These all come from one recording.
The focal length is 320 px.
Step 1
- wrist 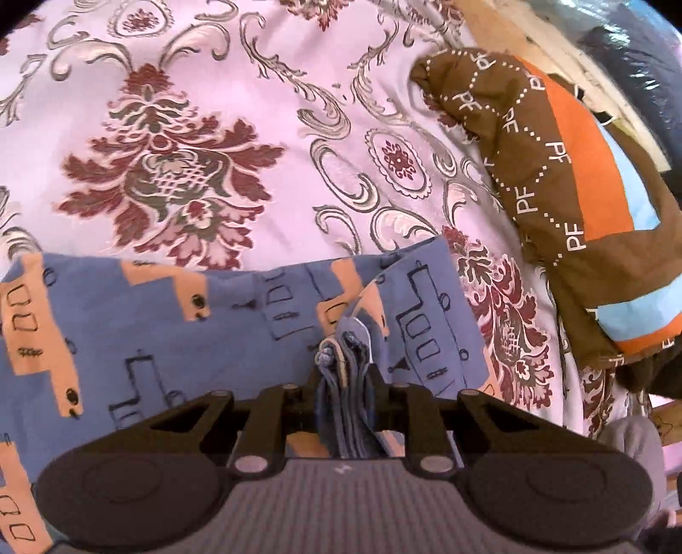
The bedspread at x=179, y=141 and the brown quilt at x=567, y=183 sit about 36.8 centimetres from each other.
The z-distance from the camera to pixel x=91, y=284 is 12.5 centimetres.
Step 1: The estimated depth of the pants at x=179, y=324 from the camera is 14.8 centimetres.
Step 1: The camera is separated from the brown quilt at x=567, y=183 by 26.3 centimetres.
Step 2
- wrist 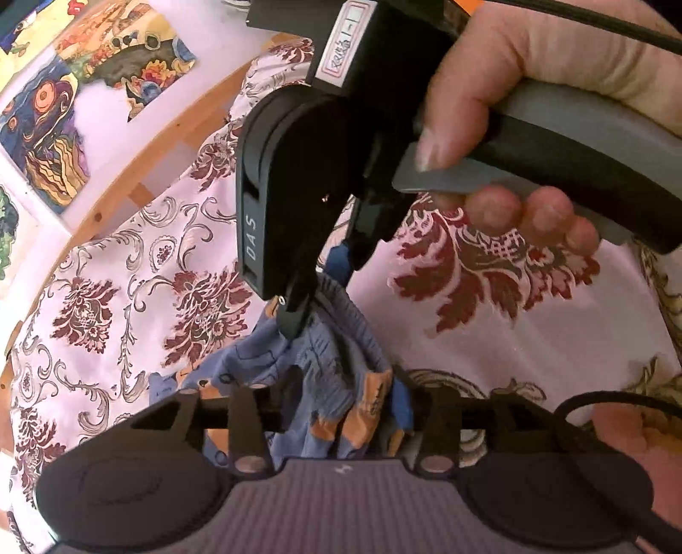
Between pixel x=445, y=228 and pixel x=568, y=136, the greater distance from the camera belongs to pixel x=445, y=228.
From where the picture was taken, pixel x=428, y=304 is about 19.8 centimetres away.
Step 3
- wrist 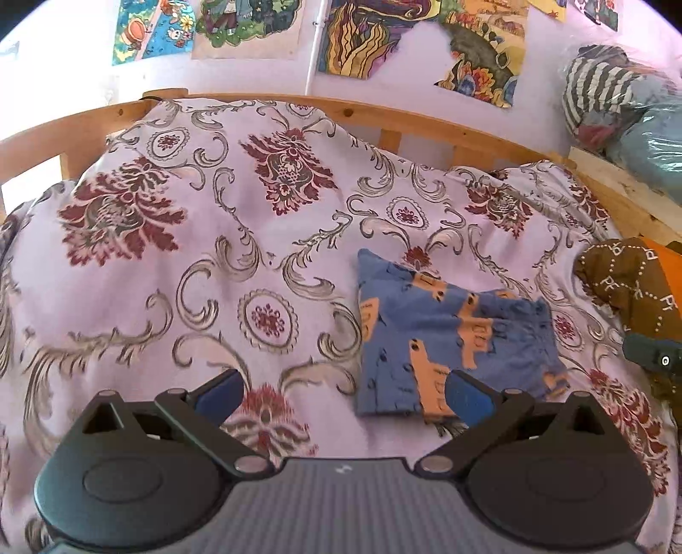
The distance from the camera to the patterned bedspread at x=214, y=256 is 30.6 centimetres.
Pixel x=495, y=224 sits 48.6 centimetres from the camera.
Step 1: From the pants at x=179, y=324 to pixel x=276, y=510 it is 12.7 centimetres.
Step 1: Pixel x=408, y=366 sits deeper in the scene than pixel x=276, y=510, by 13.2 centimetres.
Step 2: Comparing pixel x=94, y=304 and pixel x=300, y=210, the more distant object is pixel x=94, y=304.
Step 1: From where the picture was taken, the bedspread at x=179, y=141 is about 18.9 centimetres away.
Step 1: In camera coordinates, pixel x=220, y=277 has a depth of 17.0 centimetres.
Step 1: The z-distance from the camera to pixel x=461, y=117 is 33.1 centimetres.
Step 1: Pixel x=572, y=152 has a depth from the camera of 25.7 centimetres.
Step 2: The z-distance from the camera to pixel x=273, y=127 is 7.8 centimetres.
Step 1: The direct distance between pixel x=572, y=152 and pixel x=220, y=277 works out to 36.8 centimetres.
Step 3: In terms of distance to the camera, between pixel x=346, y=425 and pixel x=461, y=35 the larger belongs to pixel x=461, y=35.
